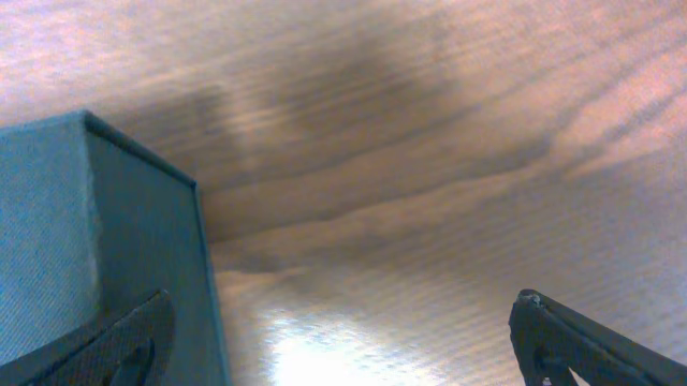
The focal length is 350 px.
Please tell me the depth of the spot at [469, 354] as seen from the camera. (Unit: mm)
159 millimeters or so.
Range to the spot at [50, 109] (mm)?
Its depth is about 190 millimeters.
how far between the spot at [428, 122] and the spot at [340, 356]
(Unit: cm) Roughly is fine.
They're about 12 centimeters apart.
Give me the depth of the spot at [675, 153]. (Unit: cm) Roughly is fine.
18 centimeters, roughly.
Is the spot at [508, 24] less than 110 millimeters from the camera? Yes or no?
no
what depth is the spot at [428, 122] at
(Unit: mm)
185 millimeters.
